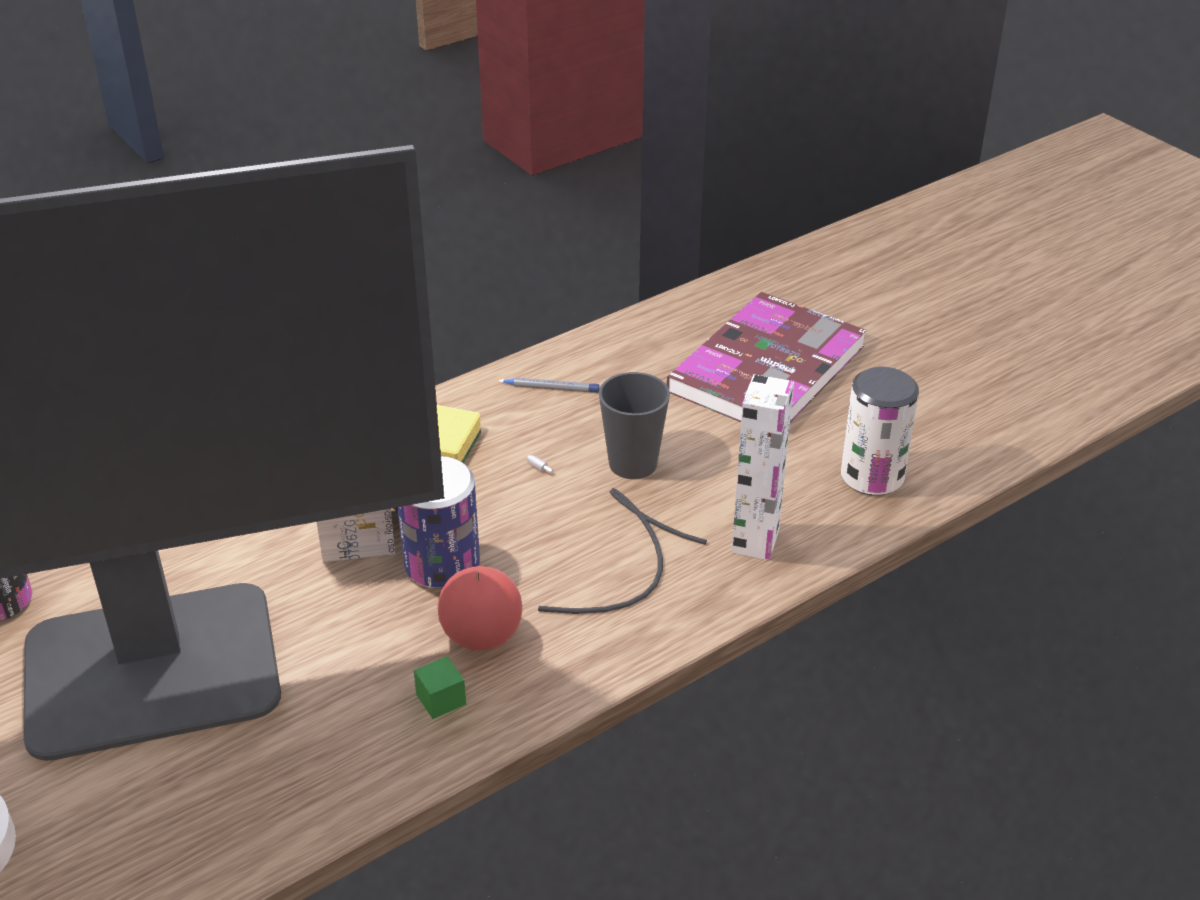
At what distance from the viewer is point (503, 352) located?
3223 mm

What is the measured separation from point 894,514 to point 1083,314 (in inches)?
17.92

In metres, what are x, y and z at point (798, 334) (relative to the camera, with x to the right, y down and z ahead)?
(0.228, -0.133, 1.772)

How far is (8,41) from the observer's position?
14.427 ft

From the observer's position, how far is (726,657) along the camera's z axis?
1.440 m

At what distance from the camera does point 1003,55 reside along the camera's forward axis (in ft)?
14.203

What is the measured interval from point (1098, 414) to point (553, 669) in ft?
2.296

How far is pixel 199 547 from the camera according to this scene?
1527mm

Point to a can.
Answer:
(442, 530)

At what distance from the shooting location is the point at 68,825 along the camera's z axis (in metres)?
1.268

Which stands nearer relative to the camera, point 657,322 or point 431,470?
point 431,470

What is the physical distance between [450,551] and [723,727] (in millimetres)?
1099

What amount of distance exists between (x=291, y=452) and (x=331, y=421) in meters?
0.044

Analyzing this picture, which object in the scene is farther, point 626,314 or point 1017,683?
point 1017,683

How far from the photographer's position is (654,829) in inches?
90.02

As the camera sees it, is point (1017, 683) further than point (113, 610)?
Yes

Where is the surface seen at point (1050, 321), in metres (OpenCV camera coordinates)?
(0.535, -0.153, 1.832)

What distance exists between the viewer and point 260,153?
12.755ft
